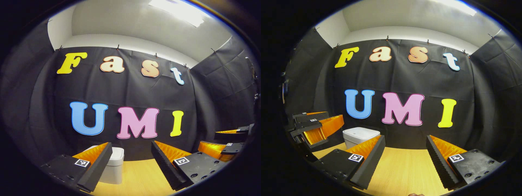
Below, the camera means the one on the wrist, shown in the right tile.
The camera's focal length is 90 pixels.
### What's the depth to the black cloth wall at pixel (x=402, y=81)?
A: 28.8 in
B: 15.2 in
A: 28.8 in

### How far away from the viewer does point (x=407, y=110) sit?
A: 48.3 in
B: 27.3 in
B: 27.3 in

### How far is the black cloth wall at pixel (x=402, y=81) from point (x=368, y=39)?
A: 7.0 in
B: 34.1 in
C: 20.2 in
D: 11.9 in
B: 34.1 in

